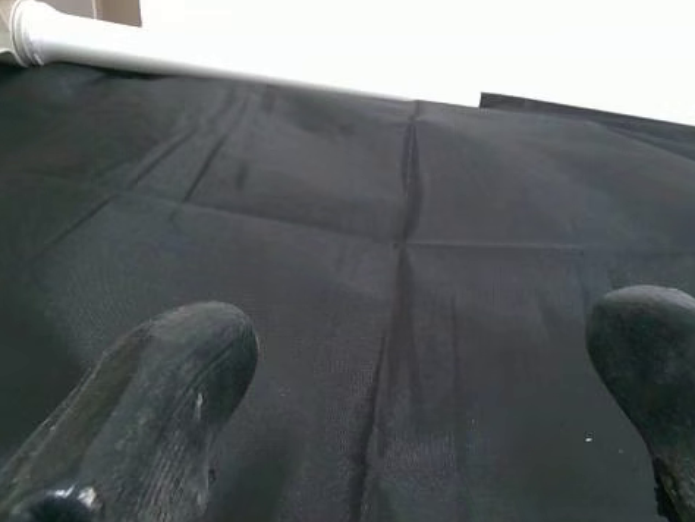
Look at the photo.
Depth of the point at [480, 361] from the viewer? 23 cm
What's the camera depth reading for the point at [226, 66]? 48 cm
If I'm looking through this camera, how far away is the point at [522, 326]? 25 cm
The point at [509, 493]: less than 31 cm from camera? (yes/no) yes
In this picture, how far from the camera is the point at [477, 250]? 30 cm
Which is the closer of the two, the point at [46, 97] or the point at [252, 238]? the point at [252, 238]
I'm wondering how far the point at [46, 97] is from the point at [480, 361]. 35 cm
